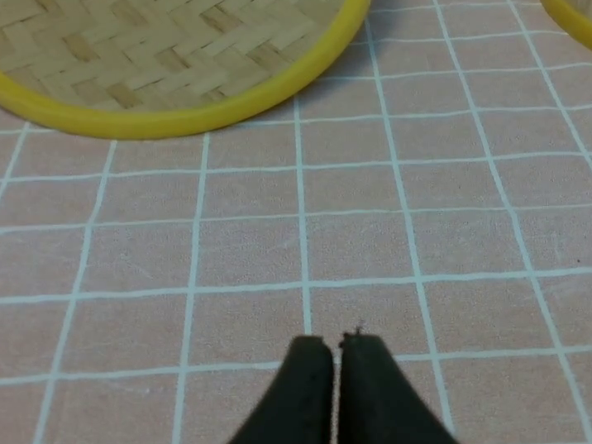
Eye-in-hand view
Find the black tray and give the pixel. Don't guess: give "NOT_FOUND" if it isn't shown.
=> NOT_FOUND
